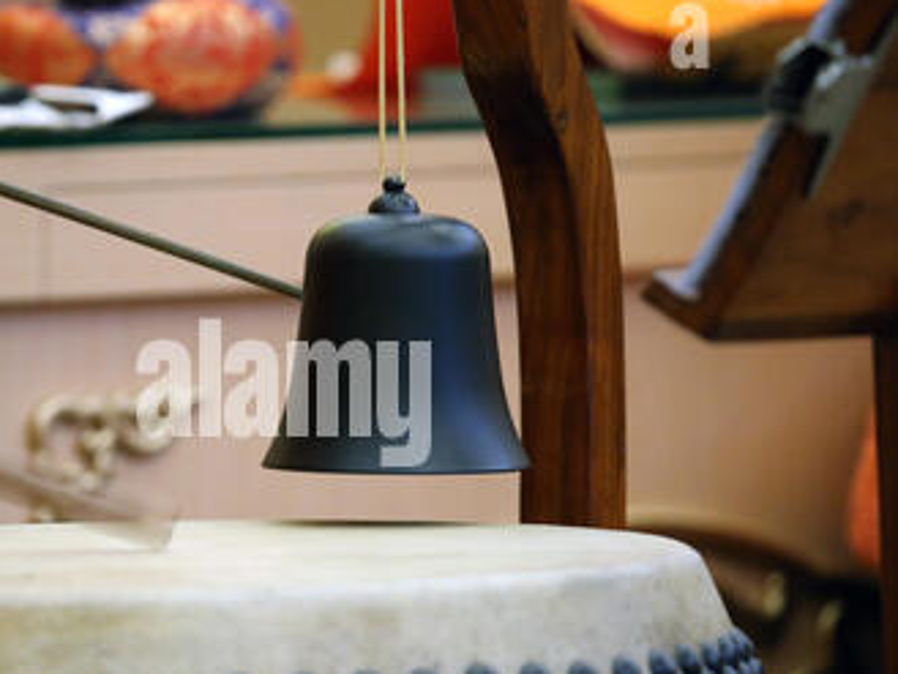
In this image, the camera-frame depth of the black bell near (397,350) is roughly 2.15 metres.
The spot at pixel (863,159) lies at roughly 2.46 metres from the camera.
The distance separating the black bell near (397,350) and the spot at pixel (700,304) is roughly 0.46 metres.
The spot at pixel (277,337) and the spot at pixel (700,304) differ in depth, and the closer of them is the spot at pixel (700,304).
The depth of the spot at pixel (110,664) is 1.85 metres.
